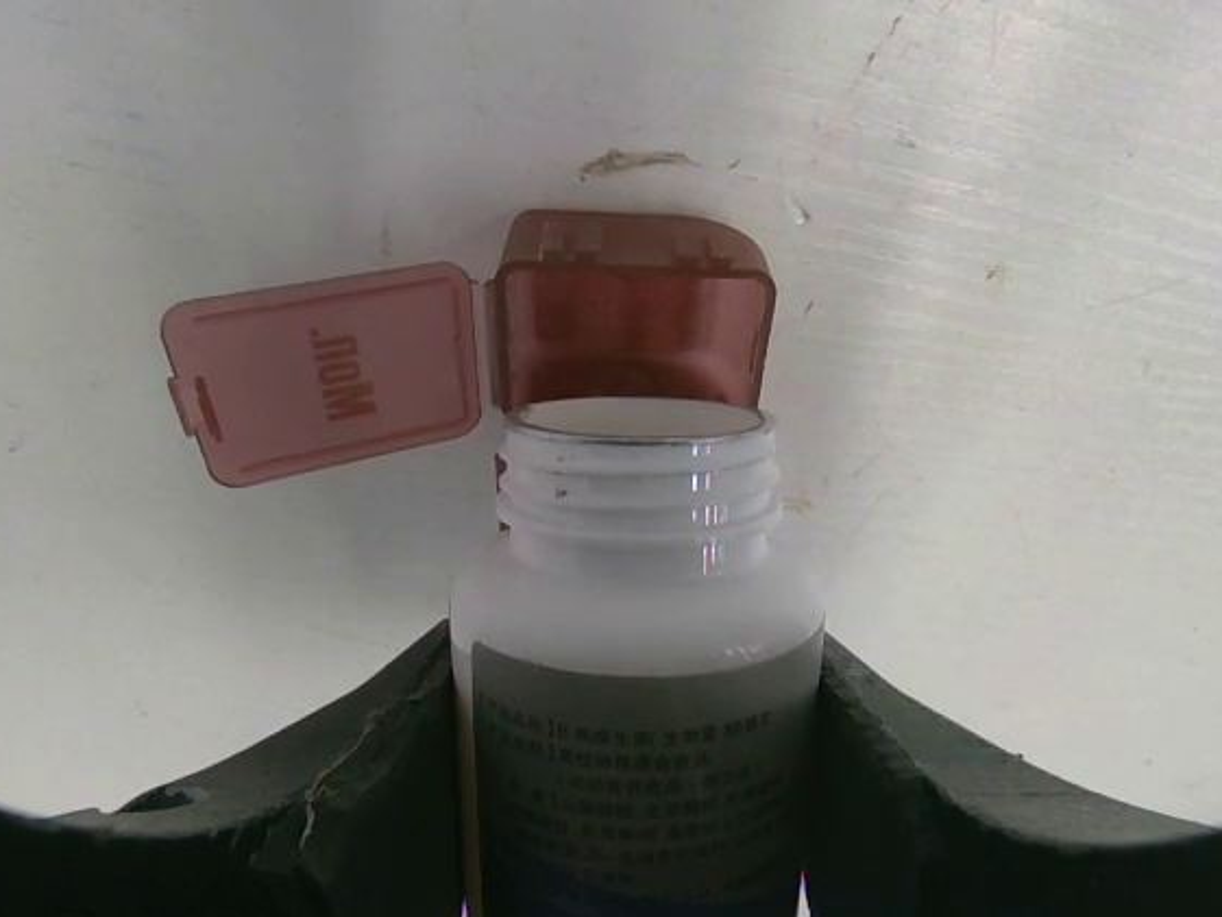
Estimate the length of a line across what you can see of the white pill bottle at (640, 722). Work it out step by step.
Actual size: about 4.5 cm
Endpoints: (460, 722), (811, 722)
Size in pixels = 811 - 460 = 351 px
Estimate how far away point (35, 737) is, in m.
0.220
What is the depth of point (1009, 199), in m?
0.129
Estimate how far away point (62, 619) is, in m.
0.189
